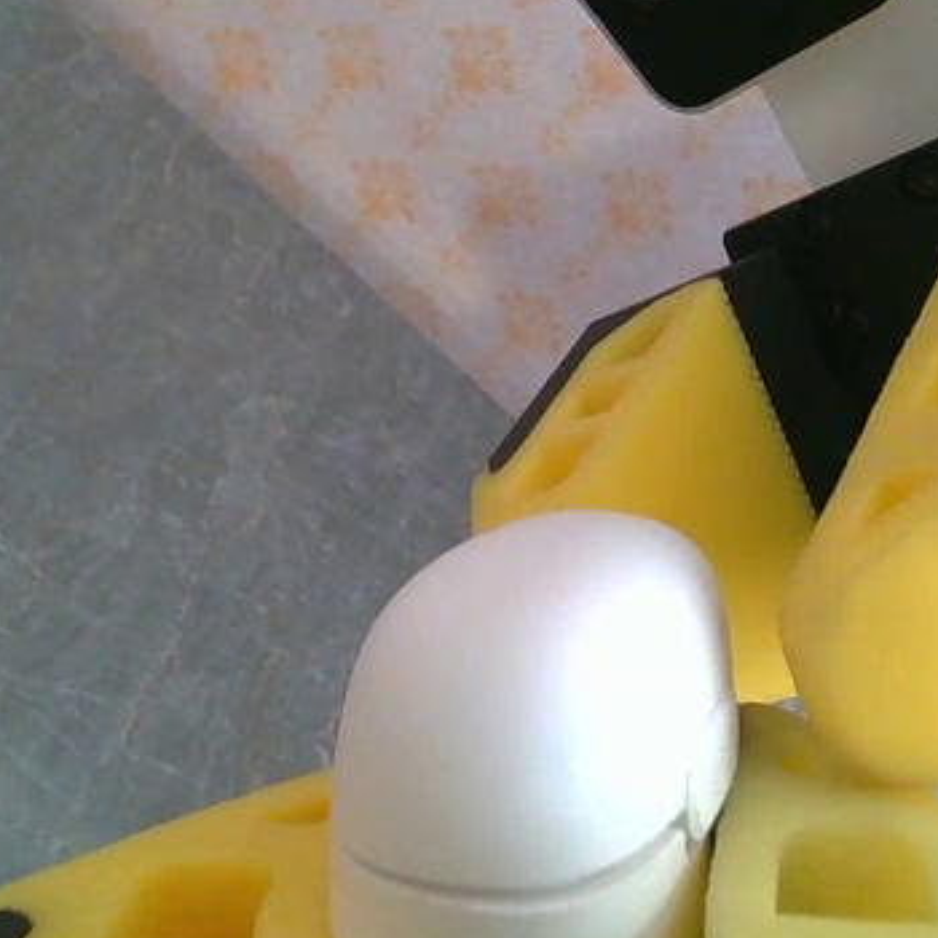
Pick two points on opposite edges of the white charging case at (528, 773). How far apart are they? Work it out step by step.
True size ≈ 2.7 cm
Opposite edges: (333, 773), (732, 773)
Apparent size = 732 − 333 = 399 px
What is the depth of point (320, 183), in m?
0.789
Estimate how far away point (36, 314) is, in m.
0.550
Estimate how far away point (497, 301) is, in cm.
78.2
